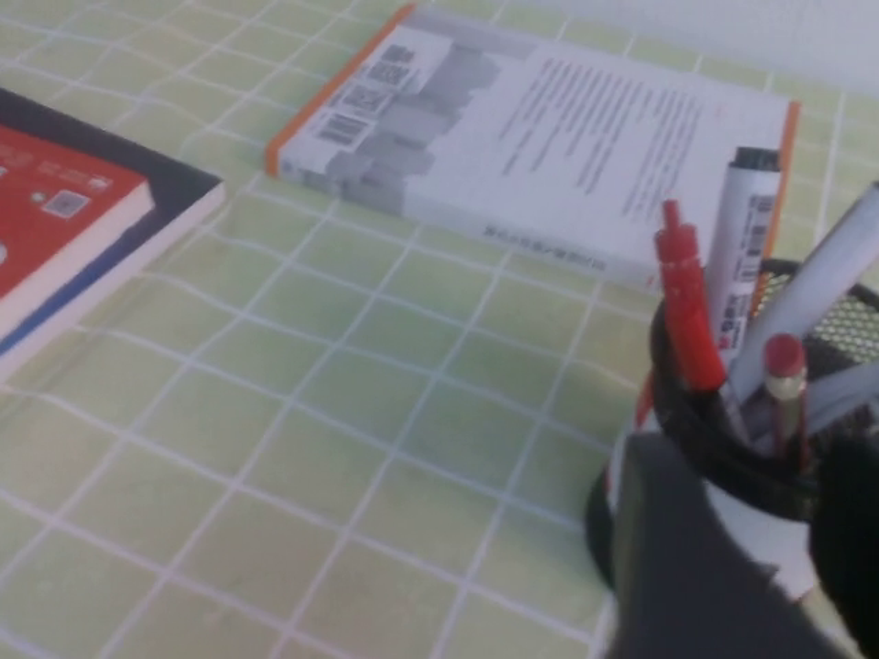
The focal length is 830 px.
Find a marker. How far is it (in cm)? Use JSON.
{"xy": [743, 234], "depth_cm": 24.8}
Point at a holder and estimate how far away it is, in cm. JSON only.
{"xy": [728, 459], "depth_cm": 22.5}
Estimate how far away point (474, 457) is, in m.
0.329
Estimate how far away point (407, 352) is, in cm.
36.6
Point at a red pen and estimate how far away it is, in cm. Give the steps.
Pixel: (687, 316)
Edges: (667, 332), (708, 322)
Size in the image = √((708 − 667)² + (332 − 322)²) = 42 px
Real size ≈ 1.1 cm
Depth = focal length × real size ÷ size in the image = 830 × 1.1 ÷ 42 = 21.7 cm
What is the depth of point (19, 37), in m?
0.529
